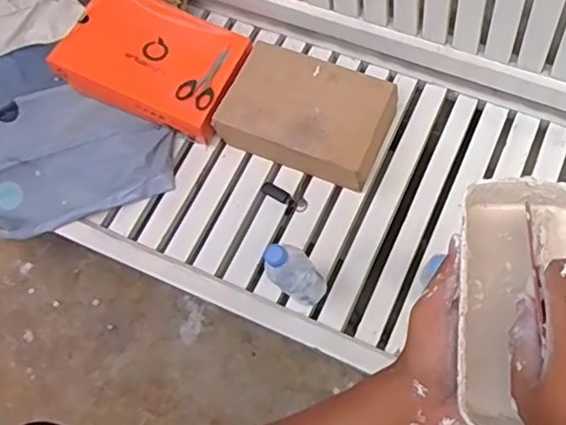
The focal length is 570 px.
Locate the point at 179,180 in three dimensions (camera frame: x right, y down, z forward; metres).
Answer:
(-0.207, -0.072, 1.254)

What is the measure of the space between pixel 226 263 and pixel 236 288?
0.194 feet

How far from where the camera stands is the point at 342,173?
1083 mm

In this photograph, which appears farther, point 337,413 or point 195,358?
point 195,358

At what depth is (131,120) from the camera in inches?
49.44

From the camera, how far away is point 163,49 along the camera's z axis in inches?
47.74

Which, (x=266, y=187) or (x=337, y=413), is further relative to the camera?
(x=266, y=187)

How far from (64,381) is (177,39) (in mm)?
949

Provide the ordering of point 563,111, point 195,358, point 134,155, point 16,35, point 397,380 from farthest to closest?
point 195,358, point 16,35, point 134,155, point 563,111, point 397,380

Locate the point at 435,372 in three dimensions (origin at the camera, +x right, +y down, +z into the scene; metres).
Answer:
(0.108, 0.110, 0.393)

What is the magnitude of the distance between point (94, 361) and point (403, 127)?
39.83 inches

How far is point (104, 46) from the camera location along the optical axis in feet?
3.994

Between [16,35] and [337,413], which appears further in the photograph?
[16,35]

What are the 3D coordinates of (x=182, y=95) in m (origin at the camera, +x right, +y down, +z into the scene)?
(-0.192, -0.237, 1.174)

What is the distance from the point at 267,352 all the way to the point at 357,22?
0.844 metres

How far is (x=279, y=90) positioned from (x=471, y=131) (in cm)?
40.3

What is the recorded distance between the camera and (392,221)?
111.0 cm

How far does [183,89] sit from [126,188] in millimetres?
238

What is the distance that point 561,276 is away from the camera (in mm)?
308

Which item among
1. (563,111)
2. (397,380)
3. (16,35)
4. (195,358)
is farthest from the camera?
(195,358)

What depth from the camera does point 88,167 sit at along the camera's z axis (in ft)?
4.137

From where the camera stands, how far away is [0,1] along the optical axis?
1.432 m

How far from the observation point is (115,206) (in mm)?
1259
